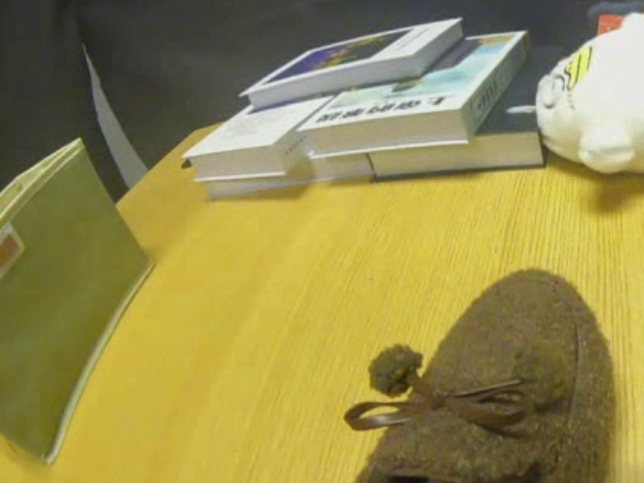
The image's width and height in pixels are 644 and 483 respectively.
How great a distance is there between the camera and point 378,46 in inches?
21.88

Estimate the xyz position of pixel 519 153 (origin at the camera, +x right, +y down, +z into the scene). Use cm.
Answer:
(15.6, -8.5, 38.3)

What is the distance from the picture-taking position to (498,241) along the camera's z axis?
321 millimetres

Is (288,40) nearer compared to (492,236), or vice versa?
(492,236)

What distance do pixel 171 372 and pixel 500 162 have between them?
334mm

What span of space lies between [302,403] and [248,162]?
29.9 cm

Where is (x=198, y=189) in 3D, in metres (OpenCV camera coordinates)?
(-0.180, -0.082, 0.687)

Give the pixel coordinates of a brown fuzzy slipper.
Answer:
[500,419]

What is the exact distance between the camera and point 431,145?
1.335 feet

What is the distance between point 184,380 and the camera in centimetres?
36.8

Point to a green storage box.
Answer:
[35,297]

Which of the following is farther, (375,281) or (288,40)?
(288,40)

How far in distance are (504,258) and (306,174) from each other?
26.8cm

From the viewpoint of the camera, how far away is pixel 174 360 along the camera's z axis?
15.55 inches

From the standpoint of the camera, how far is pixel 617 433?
0.575 feet

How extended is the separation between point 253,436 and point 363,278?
0.145 meters

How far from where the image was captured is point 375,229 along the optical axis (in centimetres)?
40.0

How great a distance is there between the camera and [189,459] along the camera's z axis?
0.302m

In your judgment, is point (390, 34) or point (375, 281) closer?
point (375, 281)
